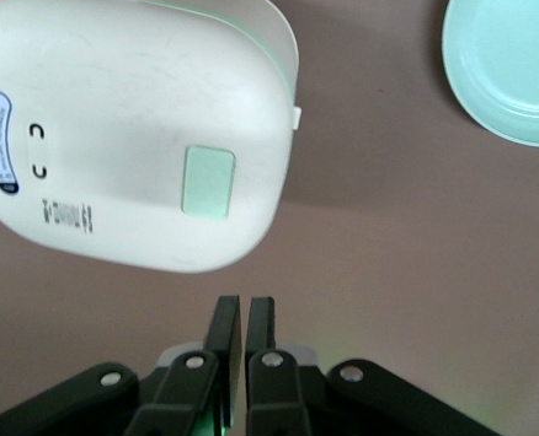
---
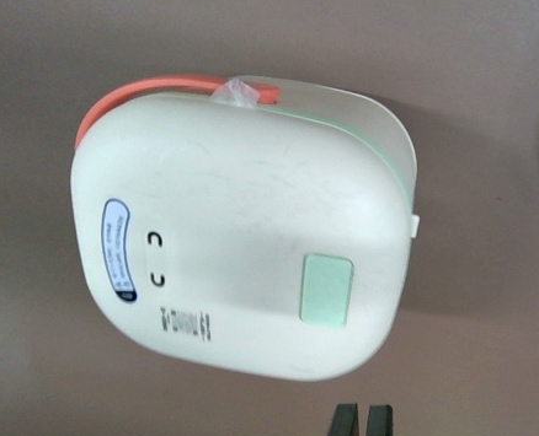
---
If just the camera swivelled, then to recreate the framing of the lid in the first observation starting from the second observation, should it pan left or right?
right
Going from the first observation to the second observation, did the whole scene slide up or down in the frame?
down
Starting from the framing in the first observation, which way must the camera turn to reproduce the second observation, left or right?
left
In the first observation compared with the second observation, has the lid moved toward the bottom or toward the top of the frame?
toward the top
